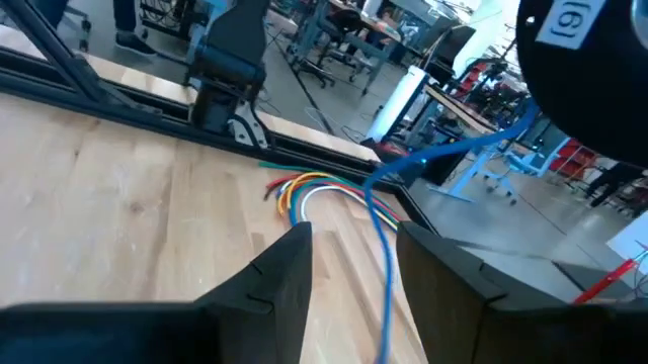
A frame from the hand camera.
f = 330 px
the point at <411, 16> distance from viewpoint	16 ft.
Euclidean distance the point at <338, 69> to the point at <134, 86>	17 ft.
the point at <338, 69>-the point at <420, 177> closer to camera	The point at <420, 177>.
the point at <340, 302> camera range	1 ft.
